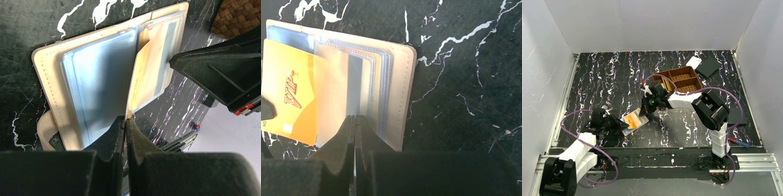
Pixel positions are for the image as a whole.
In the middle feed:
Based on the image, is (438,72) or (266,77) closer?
(438,72)

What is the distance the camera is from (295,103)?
17.9cm

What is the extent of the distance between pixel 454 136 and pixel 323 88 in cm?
9.7

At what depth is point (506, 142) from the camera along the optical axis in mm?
119

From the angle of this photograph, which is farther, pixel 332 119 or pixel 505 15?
pixel 332 119

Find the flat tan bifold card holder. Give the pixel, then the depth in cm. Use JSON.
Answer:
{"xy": [402, 93], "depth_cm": 13.7}

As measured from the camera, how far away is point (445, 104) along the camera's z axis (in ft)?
0.43

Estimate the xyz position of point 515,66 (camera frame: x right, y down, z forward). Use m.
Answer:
(0.053, -0.014, 0.108)

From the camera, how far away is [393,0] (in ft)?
0.43

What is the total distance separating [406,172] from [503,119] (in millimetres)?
95

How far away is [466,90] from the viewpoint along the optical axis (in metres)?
0.12

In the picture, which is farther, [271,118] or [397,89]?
[271,118]

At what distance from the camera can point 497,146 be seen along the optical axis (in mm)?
122

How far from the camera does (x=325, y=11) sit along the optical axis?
16.0 cm

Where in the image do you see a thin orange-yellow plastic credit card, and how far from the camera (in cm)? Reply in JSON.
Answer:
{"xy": [290, 96], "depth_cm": 17.7}

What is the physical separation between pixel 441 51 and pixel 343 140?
0.07 m

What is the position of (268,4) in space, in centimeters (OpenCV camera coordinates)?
(-11.4, -8.7, 19.8)

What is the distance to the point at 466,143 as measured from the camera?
0.427 feet

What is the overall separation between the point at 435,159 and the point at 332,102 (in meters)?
0.14
